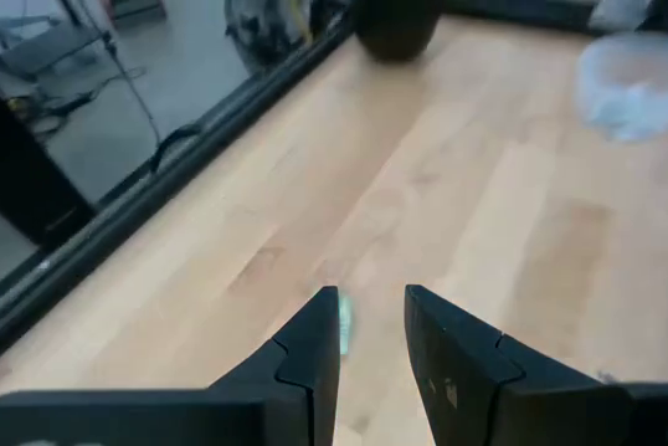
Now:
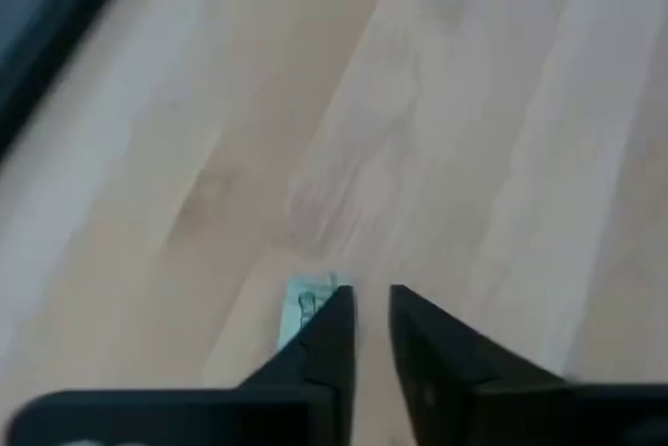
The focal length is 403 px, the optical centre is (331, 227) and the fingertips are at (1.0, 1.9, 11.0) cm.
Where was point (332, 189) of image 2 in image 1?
[339, 266]
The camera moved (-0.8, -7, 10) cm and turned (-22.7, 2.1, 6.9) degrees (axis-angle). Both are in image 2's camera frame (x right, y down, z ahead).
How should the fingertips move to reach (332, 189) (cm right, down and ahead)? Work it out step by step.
Match in image 1: (339, 266)
Lens distortion: small
Corrected for the turn = (339, 266) rotated by (22.7, -2.1, -6.9) degrees = (319, 102)
Parallax in y = 102 - 189 = -87 px
Pixels from centre = 102 - 227 = -125 px
Depth = (focal length · move down - pixels from centre · move ahead) / parallax = (403 · (-7) - (-125) · 10) / (-87) = (-2821 - (-1250)) / (-87) = -1571 / (-87) = 18.1 cm
Right of the camera = (x - centre x) · depth / focal length = (332 - 331) · 18.1 / 403 = 0.0 cm
Down from the camera = (y - centre y) · depth / focal length = (189 - 227) · 18.1 / 403 = -1.7 cm
From the fingertips = (right, down, depth) - fingertips = (0.0, -1.7, 18.1) - (1.0, 1.9, 11.0) = (-1.0, -3.6, 7.1) cm
Between the fingers? no
